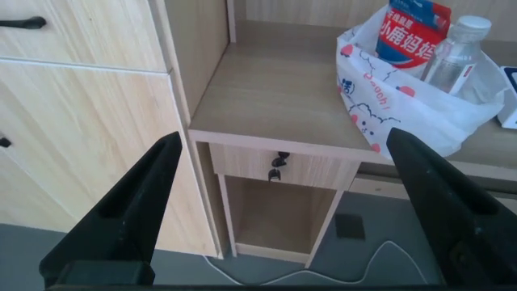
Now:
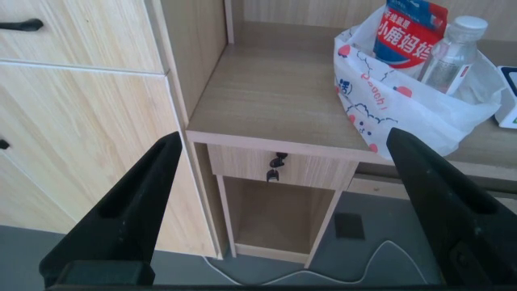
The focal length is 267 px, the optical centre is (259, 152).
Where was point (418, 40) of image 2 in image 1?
[421, 40]
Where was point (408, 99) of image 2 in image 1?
[411, 99]
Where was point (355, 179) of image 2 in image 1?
[356, 178]
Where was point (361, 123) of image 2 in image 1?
[363, 122]
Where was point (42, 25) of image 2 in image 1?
[45, 23]
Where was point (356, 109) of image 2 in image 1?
[359, 109]
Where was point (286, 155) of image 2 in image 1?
[288, 155]
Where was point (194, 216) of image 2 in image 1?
[195, 215]
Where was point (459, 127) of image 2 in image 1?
[462, 127]
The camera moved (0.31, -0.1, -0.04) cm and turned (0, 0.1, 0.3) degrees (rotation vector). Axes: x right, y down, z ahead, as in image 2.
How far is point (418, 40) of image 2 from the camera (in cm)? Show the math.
Same point in image 1: (421, 40)
Lens distortion: small
Corrected for the turn = (421, 40) rotated by (0, -0.1, -0.3) degrees = (420, 39)
Shift in x = 420 - 418 = 2 px, too small to triangulate
Estimated depth ≈ 45.8 cm
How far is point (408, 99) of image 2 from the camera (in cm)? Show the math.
Same point in image 1: (411, 99)
Lens distortion: small
Corrected for the turn = (411, 99) rotated by (0, -0.1, -0.3) degrees = (410, 98)
Shift in x = 410 - 408 = 2 px, too small to triangulate
Estimated depth ≈ 38.8 cm
